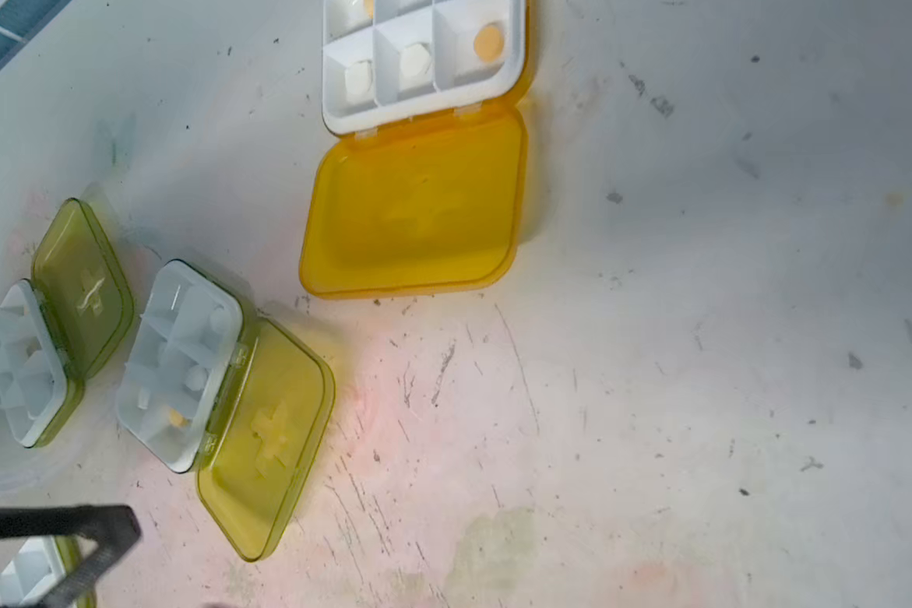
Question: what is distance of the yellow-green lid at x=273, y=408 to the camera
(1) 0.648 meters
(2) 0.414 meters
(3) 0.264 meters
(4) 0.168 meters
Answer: (3) 0.264 meters

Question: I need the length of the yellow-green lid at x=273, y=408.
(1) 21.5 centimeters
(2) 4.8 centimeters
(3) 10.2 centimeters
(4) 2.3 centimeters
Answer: (3) 10.2 centimeters

